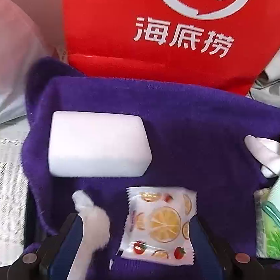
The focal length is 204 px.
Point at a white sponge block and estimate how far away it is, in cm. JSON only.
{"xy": [99, 147], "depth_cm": 15.7}
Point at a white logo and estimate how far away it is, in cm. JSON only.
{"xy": [189, 1], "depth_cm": 12.3}
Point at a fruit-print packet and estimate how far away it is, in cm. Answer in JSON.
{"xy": [159, 223], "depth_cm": 17.1}
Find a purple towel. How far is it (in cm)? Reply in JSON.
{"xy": [205, 133], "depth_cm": 22.3}
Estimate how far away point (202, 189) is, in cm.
19.6
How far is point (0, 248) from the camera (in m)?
0.14
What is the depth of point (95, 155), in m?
0.16
